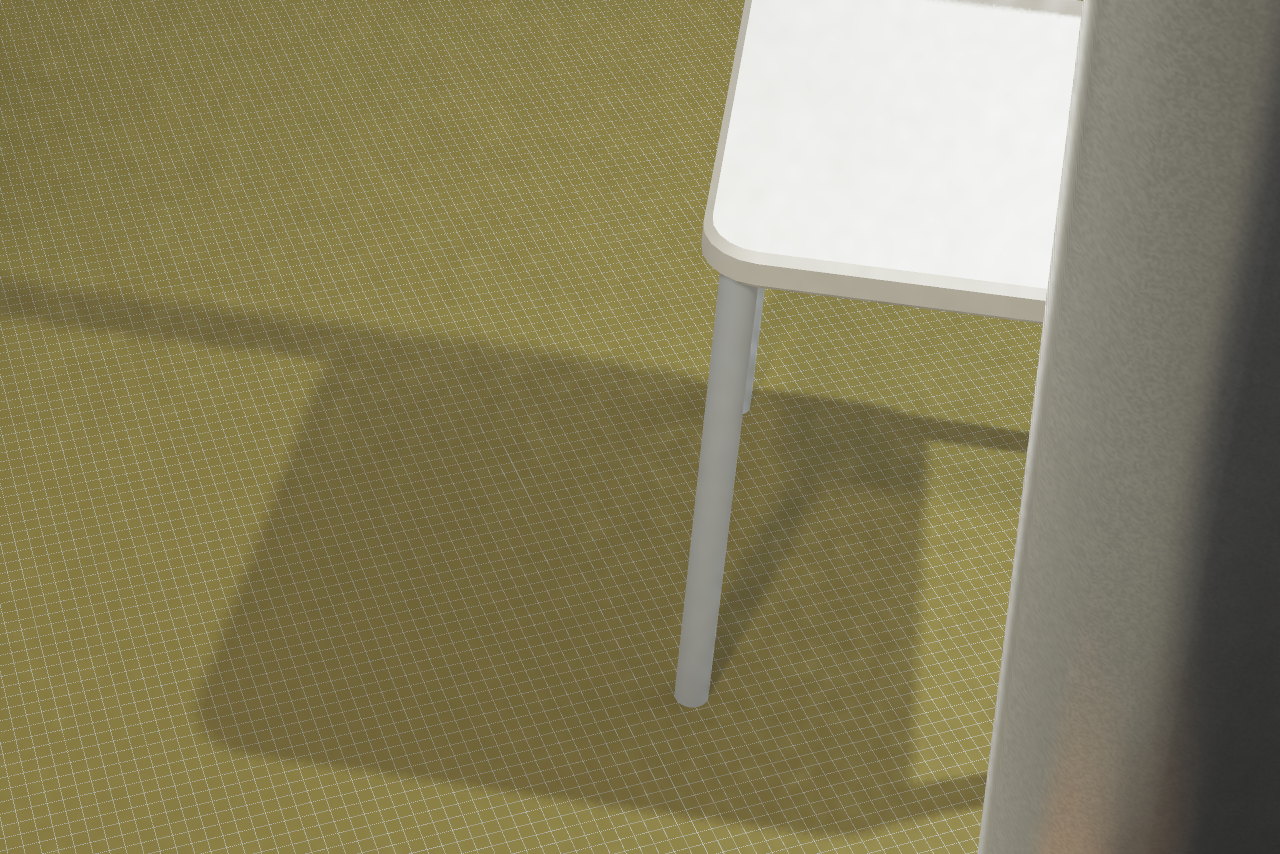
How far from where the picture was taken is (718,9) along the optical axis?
274.5cm

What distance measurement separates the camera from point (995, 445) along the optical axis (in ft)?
7.076

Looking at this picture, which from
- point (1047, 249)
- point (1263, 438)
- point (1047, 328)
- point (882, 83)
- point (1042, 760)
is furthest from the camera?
point (882, 83)

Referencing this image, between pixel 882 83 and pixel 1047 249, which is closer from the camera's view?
pixel 1047 249

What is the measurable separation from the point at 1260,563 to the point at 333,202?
212.6cm

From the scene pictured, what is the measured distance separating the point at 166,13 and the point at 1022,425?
3.716ft

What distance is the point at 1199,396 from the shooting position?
304 mm

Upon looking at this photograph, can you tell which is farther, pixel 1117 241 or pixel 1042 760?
pixel 1042 760

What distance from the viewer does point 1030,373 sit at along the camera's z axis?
88.35 inches

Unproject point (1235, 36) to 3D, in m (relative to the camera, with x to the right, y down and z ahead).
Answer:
(0.070, -0.046, 0.271)

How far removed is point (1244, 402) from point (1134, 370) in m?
0.016

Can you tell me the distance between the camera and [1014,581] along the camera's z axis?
0.377 meters

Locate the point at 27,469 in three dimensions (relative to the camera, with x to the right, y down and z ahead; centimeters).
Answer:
(-54.5, 3.8, 204.4)

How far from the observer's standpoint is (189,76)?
2.557 m

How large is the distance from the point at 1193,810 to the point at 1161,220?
0.105 m

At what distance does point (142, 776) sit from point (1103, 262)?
1.569 meters

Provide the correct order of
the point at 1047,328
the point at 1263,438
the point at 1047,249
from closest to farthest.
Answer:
the point at 1263,438
the point at 1047,328
the point at 1047,249

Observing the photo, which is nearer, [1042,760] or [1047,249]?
[1042,760]

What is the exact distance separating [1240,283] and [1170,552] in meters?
0.049

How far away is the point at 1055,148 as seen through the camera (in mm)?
1705

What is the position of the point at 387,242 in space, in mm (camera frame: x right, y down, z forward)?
(-257, -188, 2341)

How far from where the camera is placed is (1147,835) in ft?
1.176

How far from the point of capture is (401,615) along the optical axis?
1.935 meters
